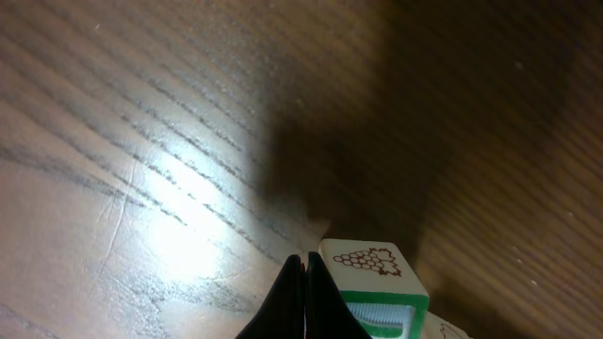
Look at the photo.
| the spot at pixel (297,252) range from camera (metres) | 0.12 |
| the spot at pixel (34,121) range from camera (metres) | 0.10 |
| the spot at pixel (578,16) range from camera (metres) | 0.10 |
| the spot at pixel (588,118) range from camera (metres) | 0.11 |
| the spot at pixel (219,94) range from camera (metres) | 0.10 |
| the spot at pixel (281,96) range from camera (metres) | 0.10 |
